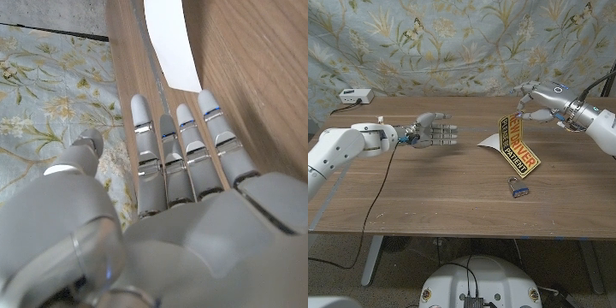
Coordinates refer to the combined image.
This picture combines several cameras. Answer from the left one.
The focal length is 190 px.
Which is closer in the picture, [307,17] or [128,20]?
[307,17]

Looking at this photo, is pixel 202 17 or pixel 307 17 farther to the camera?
pixel 202 17

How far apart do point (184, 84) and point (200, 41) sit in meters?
0.06

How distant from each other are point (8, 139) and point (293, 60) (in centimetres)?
60.6

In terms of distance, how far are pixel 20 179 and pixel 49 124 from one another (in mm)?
183

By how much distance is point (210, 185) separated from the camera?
10.5cm

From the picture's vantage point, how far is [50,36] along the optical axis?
2.537 feet

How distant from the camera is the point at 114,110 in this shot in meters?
0.68

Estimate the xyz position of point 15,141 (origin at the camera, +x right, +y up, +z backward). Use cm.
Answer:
(-36.6, 3.0, -50.8)

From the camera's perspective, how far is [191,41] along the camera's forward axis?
1.005 ft

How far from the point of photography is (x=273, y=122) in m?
0.19

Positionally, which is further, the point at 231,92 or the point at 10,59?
the point at 10,59

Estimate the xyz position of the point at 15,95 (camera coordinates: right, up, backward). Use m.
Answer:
(-0.422, 0.164, -0.589)

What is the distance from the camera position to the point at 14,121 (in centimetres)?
54.3

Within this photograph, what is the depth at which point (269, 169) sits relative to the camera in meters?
0.19

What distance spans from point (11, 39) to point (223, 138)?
88.5 cm

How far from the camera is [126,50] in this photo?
611 millimetres

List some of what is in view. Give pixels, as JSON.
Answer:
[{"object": "liner sheet", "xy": [173, 42]}]
